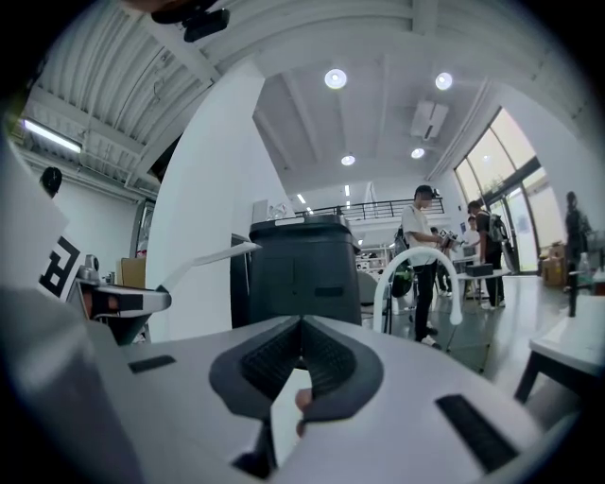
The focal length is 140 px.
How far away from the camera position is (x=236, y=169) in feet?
1.871

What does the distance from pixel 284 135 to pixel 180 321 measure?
572.1 cm

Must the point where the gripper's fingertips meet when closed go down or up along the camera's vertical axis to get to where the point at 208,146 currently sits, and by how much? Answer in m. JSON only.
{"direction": "up", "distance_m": 0.424}

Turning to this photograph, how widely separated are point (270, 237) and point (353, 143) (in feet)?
18.125

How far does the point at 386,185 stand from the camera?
530.9cm

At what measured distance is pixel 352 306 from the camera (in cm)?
55.2

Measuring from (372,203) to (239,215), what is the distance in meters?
5.229

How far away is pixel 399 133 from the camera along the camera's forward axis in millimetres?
3629

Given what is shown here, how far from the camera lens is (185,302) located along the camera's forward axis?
33.1 cm

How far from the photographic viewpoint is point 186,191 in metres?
0.362

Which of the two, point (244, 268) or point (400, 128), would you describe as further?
point (400, 128)

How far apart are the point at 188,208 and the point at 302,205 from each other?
635.0cm

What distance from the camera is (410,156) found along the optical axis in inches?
170.82

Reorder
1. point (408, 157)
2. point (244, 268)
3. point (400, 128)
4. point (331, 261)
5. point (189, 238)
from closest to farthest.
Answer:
point (189, 238) → point (331, 261) → point (244, 268) → point (400, 128) → point (408, 157)

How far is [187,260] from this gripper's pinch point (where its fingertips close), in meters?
0.421

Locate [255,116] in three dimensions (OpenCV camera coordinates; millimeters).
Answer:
(-1526, -4029, 3542)

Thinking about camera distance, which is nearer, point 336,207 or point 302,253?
point 302,253

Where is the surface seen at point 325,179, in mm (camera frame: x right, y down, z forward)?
(950, -2748, 5797)

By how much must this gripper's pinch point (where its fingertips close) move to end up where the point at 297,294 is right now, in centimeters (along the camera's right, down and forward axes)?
(-2.0, 16.5, 47.6)

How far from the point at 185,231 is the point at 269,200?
1.920m

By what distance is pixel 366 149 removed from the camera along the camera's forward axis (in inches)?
179.60

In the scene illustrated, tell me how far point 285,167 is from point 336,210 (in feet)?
9.507

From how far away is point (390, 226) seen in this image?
16.664 ft

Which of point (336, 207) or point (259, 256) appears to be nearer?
point (259, 256)

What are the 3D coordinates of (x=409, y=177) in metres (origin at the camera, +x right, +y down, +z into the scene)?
(4.426, -2.742, 4.831)

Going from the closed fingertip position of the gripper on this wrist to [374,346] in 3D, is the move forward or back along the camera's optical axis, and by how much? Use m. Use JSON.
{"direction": "back", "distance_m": 0.046}

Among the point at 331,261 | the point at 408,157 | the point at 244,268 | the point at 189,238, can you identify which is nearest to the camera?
the point at 189,238
